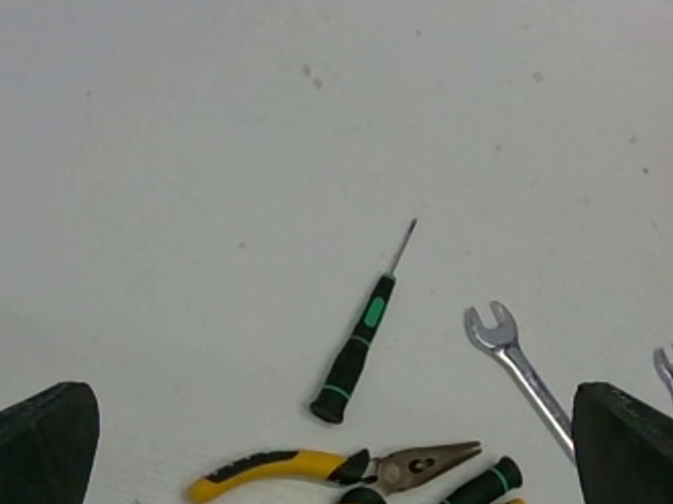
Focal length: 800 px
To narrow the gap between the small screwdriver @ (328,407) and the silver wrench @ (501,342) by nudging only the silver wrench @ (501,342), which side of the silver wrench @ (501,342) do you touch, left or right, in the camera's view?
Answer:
right
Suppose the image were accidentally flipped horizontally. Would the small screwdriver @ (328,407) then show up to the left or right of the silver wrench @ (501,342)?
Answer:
right
